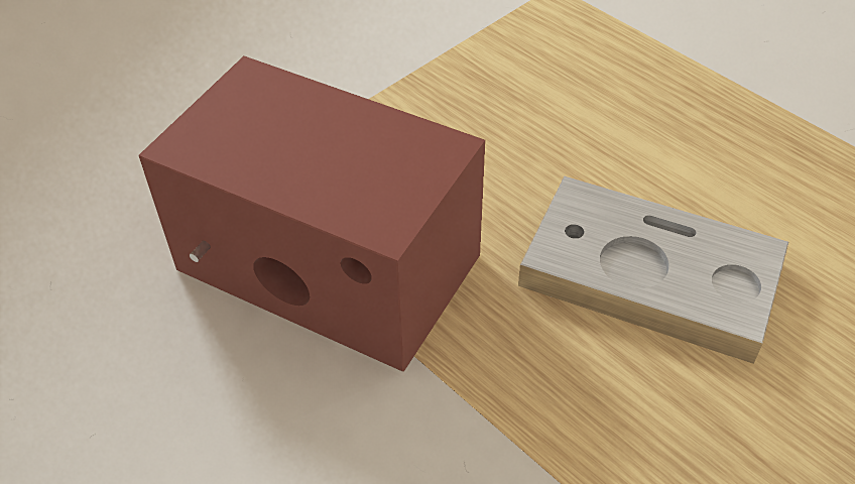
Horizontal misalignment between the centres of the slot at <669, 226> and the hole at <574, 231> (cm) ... 4.3 centimetres
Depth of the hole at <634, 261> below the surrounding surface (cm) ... 0.4 centimetres
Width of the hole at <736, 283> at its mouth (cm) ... 2.1 centimetres
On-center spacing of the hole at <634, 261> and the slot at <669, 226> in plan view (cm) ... 2.8 centimetres
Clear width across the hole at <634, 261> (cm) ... 3.0 centimetres
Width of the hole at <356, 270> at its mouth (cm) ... 1.4 centimetres
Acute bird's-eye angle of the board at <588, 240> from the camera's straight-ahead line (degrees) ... 65°
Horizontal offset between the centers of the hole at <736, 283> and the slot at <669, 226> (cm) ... 4.1 centimetres
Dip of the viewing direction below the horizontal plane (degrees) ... 49°
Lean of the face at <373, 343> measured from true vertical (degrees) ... 0°
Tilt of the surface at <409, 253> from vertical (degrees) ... 1°
